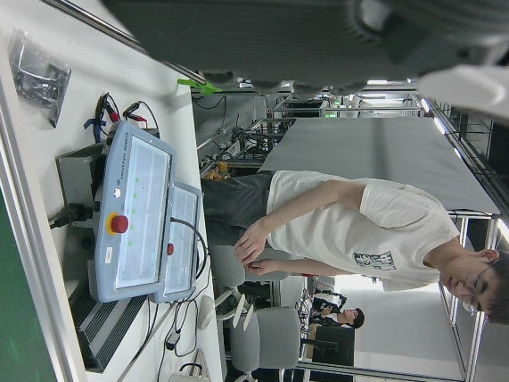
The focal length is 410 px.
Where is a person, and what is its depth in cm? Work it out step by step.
Location: (355, 229)
Endpoints: (363, 275), (382, 180)
Span in pixels = sqrt((382 - 363)^2 + (275 - 180)^2) = 97 px
Actual span: about 32.5 cm
Distance from the camera = focal length * actual span / span in pixels = 410 * 32.5 / 97 = 137.4 cm
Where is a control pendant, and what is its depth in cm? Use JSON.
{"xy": [136, 211], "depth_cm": 74.1}
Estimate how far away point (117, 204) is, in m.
0.683
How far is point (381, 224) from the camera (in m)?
1.227
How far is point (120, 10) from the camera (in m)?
0.086
